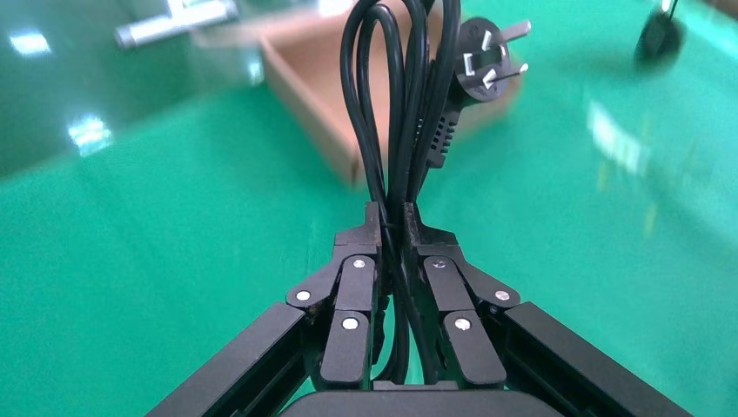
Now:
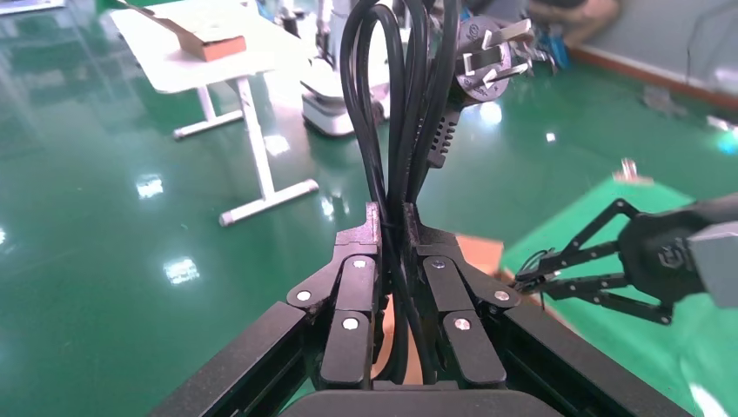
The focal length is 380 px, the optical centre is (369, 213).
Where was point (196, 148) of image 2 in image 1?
out of view
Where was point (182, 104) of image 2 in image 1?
out of view
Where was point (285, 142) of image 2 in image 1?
out of view
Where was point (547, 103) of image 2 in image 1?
out of view
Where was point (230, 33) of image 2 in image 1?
out of view
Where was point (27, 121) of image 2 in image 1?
out of view
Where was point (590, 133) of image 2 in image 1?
out of view
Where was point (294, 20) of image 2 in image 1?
out of view
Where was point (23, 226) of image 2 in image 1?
out of view
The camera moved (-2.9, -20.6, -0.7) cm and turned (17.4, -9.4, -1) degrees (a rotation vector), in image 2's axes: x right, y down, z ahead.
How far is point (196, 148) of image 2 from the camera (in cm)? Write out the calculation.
Same point in image 1: out of view, so can't triangulate
Estimated depth ~ 219.7 cm
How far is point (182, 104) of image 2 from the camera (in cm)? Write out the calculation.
Same point in image 1: out of view, so can't triangulate
Estimated depth ~ 257.7 cm
